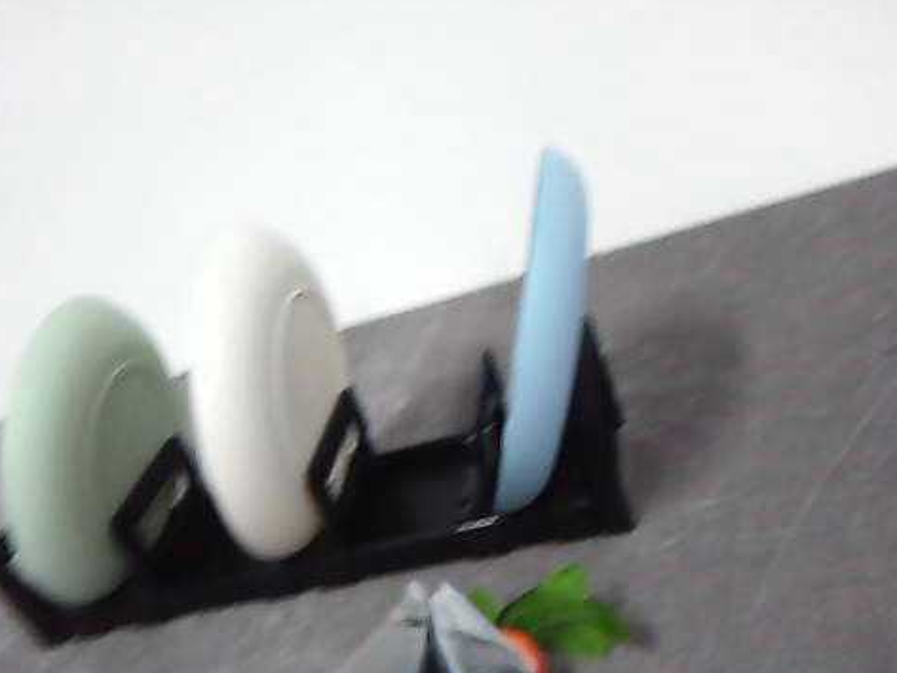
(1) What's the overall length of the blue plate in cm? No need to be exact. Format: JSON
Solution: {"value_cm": 17}
